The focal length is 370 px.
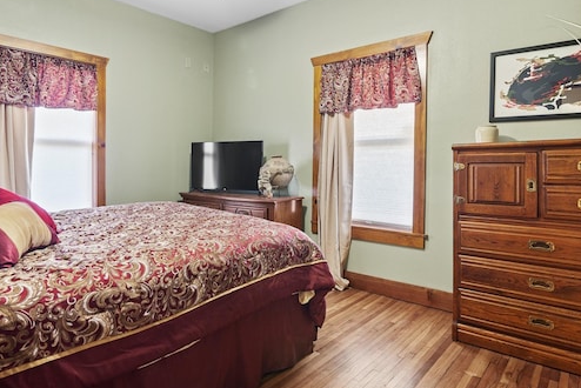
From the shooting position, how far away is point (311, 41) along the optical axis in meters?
3.87

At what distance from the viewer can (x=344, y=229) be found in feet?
11.8

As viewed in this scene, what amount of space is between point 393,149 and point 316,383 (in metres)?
2.19

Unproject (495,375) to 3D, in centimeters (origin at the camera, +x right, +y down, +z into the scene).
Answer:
(114, 101, 208)

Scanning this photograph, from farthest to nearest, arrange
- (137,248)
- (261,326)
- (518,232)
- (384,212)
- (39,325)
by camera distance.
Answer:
(384,212) > (518,232) > (261,326) > (137,248) > (39,325)

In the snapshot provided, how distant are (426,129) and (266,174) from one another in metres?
1.58

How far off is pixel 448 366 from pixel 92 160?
3.66 metres

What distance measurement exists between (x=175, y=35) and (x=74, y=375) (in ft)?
13.6

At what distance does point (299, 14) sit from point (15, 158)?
3070 millimetres

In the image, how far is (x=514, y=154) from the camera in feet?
7.48

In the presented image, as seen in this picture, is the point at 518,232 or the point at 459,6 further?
the point at 459,6

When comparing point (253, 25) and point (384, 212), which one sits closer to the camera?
point (384, 212)

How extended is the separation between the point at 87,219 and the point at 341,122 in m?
2.35

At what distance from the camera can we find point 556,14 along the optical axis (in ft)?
8.46

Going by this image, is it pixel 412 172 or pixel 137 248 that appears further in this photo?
pixel 412 172

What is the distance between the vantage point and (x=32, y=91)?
10.8 ft

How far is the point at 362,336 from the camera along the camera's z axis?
2572 millimetres

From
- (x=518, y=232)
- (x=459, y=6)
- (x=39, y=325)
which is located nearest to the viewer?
(x=39, y=325)

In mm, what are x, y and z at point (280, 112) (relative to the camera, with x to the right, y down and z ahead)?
(-115, -916, 4163)

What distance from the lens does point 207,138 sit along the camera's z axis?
192 inches

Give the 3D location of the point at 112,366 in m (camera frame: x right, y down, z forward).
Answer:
(-0.61, 0.59, 1.25)

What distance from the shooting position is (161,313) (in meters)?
1.41

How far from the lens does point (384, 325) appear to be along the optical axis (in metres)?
2.77
